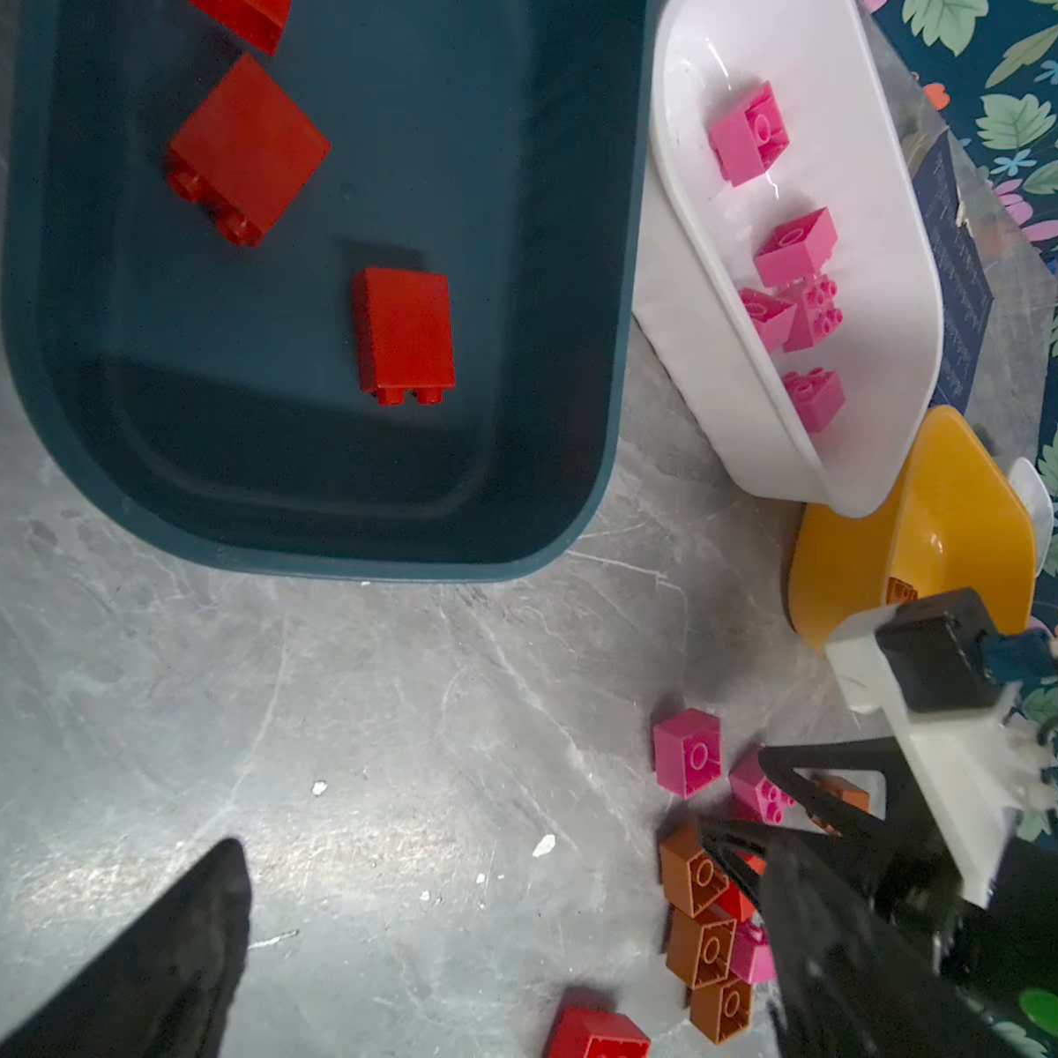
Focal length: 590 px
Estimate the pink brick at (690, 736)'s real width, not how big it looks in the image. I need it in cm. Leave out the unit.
3.6
